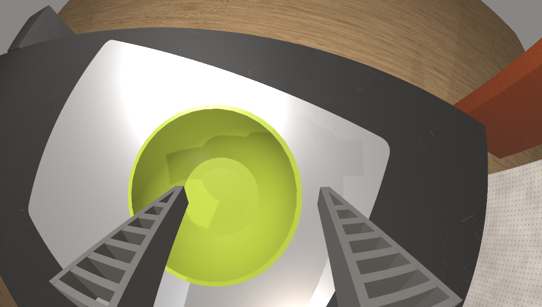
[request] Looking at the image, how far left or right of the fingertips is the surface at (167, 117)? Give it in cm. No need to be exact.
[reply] left 8
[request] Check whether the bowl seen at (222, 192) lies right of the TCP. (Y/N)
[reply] N
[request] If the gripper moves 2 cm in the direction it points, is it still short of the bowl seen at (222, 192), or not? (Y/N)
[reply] Y
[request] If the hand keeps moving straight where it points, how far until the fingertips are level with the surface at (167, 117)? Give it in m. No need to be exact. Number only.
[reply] 0.08
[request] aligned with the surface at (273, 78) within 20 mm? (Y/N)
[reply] N
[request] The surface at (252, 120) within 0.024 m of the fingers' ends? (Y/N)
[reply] N
